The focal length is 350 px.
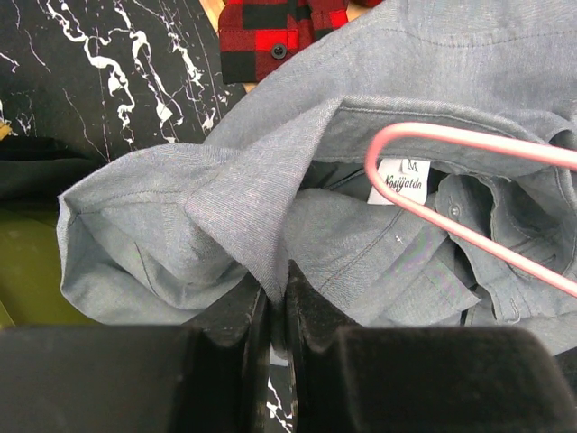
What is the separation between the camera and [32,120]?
371mm

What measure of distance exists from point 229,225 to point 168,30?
1.014ft

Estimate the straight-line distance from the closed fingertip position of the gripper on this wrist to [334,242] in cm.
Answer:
9.1

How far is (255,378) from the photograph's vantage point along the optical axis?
3.32 inches

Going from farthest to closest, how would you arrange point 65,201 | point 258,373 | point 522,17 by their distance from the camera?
point 522,17
point 65,201
point 258,373

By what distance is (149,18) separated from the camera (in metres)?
0.34

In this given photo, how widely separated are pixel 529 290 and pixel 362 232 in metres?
0.13

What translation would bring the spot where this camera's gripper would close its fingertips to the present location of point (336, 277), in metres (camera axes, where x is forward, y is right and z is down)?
(0.086, 0.038, 0.020)

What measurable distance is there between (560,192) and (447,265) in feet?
0.28

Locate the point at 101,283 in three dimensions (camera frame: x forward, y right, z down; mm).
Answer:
(173, -89, 32)

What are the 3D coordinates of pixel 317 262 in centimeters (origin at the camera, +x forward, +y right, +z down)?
(23.3, 2.4, 2.9)

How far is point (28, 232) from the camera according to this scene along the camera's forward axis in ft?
0.84

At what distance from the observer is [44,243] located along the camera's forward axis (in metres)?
0.26

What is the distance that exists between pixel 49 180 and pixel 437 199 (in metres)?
0.28

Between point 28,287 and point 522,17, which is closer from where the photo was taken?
point 522,17

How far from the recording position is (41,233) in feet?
0.87

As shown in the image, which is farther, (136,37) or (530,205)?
(136,37)

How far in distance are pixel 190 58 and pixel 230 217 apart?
0.928 ft

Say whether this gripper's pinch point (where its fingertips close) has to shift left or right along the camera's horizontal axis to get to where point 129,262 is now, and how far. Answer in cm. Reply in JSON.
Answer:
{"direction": "left", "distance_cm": 7.2}

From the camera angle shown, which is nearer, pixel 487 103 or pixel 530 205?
pixel 487 103

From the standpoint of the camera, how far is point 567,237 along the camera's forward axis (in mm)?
229

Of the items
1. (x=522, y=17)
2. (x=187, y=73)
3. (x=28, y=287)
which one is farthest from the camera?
(x=187, y=73)

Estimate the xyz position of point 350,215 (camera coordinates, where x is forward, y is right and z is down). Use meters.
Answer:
(0.232, 0.045, -0.002)

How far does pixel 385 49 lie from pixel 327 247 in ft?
0.40

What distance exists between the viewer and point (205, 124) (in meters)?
0.34

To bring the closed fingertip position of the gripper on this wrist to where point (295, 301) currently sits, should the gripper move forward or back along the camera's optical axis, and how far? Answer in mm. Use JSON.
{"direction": "back", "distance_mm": 56}

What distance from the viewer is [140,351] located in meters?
0.03
